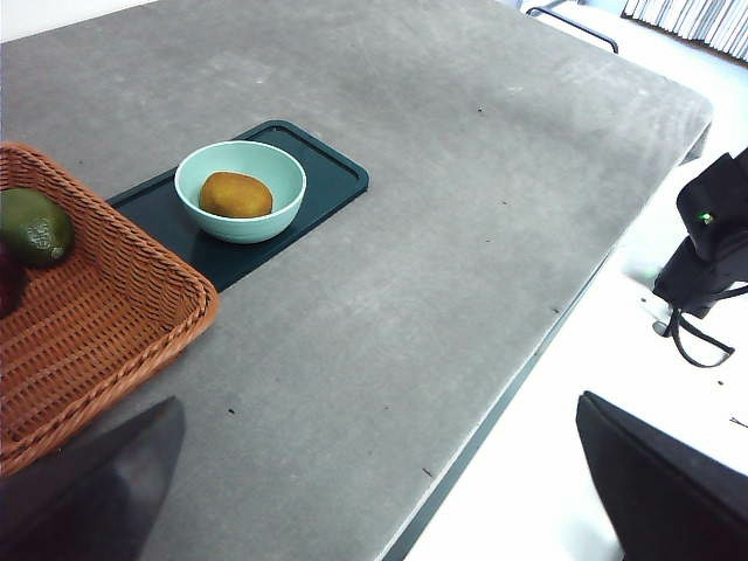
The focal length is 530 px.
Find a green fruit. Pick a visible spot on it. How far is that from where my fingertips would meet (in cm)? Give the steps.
Where the fingertips would meet: at (387, 408), depth ≈ 12.3 cm
Green fruit: at (30, 226), depth ≈ 43.1 cm
Forward = object depth - fingertip depth = 43.1 - 12.3 = 30.8 cm
Right of the fingertips ≈ -28.5 cm
Down from the fingertips ≈ -7.4 cm
Distance = √(forward² + right² + down²) = √(30.8² + (-28.5)² + (-7.4)²) = 42.6 cm
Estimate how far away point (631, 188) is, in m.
0.68
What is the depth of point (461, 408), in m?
0.44
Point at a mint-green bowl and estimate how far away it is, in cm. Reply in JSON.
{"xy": [240, 191], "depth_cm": 51.0}
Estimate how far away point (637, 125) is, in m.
0.79
